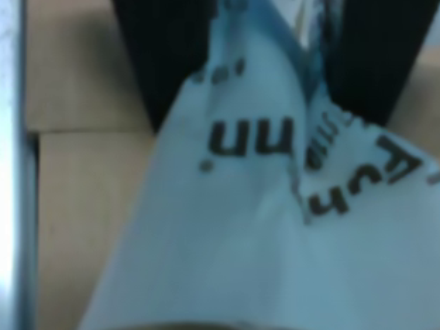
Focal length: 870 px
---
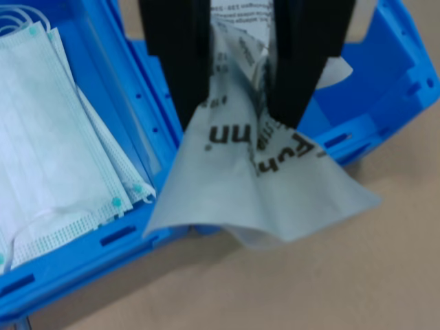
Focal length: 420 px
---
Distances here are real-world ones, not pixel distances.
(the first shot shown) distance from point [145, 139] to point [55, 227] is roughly 2.0 centimetres
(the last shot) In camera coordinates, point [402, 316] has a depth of 28.5 centimetres.
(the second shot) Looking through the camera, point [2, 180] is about 29.3 centimetres away.
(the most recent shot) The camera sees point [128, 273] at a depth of 29.7 centimetres.
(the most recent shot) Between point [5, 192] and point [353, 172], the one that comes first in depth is point [5, 192].
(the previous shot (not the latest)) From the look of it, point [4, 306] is 12.2 centimetres from the camera.
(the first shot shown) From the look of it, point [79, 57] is 14.4 centimetres from the camera.
